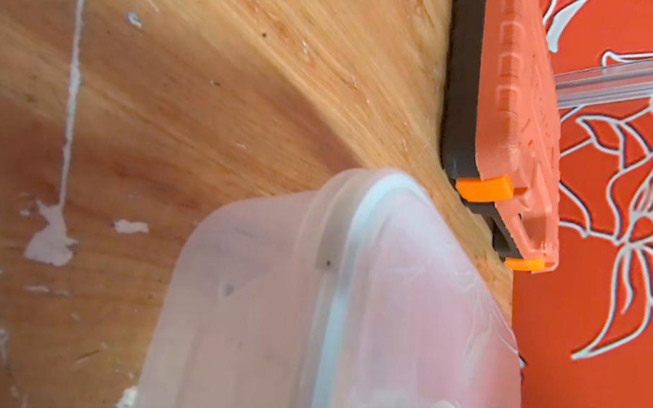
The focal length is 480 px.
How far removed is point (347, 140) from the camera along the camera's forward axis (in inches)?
9.34

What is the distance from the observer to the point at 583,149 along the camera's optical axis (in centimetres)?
66.2

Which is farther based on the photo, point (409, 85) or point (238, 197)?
point (409, 85)

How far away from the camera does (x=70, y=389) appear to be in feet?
0.378

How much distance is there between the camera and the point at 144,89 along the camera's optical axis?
140 mm

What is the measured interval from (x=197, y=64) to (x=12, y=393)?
0.098 m

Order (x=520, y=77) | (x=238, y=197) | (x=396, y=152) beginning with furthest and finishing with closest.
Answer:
(x=520, y=77)
(x=396, y=152)
(x=238, y=197)

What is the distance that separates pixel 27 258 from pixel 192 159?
2.15 inches

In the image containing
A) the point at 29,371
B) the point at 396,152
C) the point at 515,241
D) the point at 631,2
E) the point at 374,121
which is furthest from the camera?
the point at 631,2

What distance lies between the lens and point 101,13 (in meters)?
0.132

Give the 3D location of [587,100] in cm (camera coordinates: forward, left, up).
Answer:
(67.7, -38.1, 13.9)

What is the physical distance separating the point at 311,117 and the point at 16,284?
0.425ft

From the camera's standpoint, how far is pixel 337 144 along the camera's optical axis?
9.00 inches

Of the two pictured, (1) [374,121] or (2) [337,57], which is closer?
(2) [337,57]

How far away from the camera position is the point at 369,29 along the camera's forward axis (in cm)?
26.4

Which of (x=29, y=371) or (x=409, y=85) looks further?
(x=409, y=85)

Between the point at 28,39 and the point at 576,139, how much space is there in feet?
2.310

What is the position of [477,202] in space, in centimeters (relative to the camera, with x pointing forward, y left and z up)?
(37.8, -12.3, 0.1)

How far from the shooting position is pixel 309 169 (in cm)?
20.7

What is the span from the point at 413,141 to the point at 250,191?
0.165 m

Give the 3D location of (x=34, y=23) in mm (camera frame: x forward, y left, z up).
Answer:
(117, 65, 37)

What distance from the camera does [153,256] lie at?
138mm

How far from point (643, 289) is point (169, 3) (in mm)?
627
